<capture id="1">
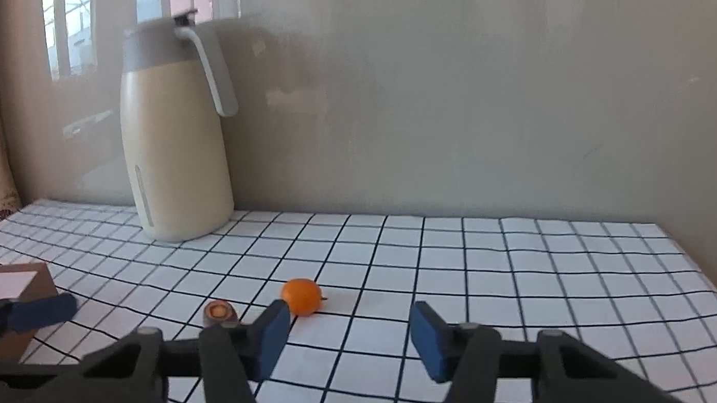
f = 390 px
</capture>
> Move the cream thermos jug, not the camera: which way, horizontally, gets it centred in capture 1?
right
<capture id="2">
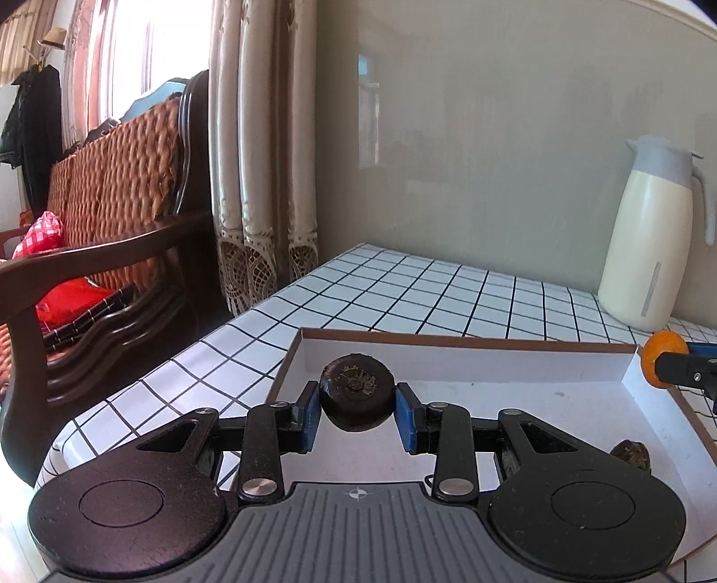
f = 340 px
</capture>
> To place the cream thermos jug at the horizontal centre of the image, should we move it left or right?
left
